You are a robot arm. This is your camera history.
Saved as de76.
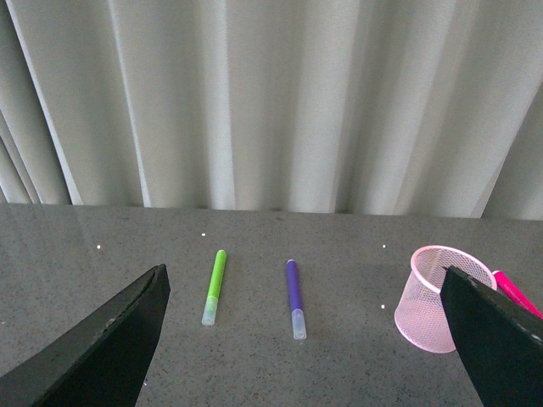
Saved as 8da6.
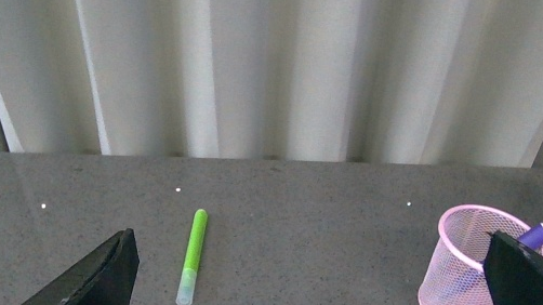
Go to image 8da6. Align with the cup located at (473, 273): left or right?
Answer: right
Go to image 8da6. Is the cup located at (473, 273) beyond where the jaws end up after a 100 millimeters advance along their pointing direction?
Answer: yep
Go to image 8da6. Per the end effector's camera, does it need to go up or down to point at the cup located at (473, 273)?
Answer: down
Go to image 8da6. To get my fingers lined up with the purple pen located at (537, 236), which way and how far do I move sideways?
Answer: 221 millimeters right
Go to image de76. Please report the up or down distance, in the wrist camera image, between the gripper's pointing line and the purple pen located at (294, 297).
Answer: 260 millimeters down
